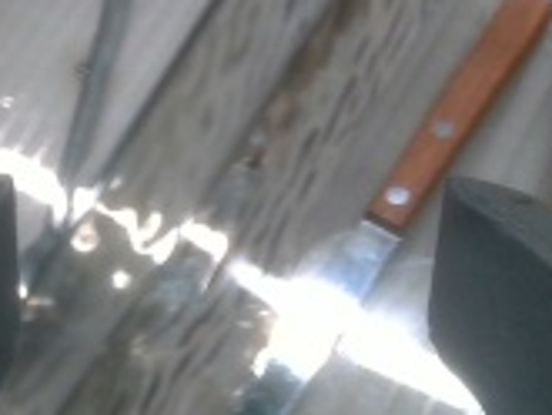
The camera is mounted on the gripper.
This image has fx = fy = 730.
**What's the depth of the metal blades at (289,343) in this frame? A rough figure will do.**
22 centimetres.

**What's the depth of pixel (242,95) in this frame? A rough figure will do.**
23 centimetres.

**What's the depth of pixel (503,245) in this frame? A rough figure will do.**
9 centimetres.

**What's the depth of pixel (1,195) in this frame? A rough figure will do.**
9 centimetres.

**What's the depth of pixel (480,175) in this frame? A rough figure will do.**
24 centimetres.

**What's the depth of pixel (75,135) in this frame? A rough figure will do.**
27 centimetres.

